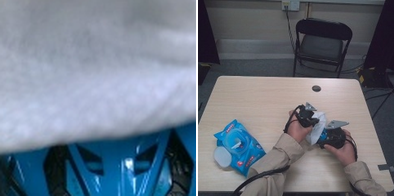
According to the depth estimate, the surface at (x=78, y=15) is 7.7 centimetres from the camera.
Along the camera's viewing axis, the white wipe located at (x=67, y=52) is 7.1 centimetres out.
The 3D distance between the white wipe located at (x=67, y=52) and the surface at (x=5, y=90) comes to 1.5 centimetres.
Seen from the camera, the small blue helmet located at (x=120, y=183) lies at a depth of 7.3 centimetres.
